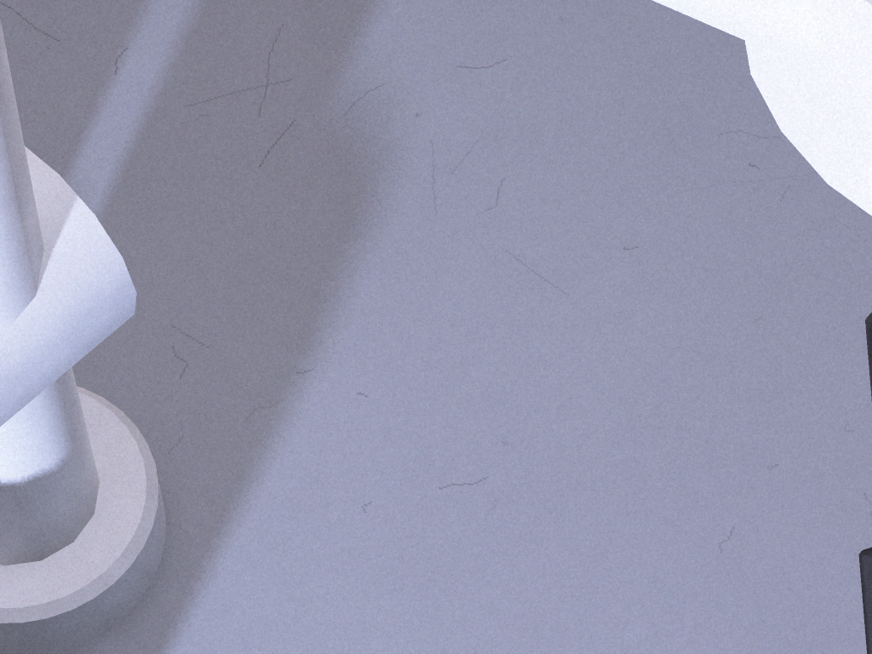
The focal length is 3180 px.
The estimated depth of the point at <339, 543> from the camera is 1.18 m.
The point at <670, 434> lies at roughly 1.20 m from the camera.
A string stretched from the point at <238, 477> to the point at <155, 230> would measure 0.12 m.
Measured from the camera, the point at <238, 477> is 1.20 m away.
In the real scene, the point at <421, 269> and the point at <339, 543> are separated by 0.13 m, point to point.
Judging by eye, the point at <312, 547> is 1.18 m from the camera.
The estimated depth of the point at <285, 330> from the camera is 1.23 m.
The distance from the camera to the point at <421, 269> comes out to 1.25 m.
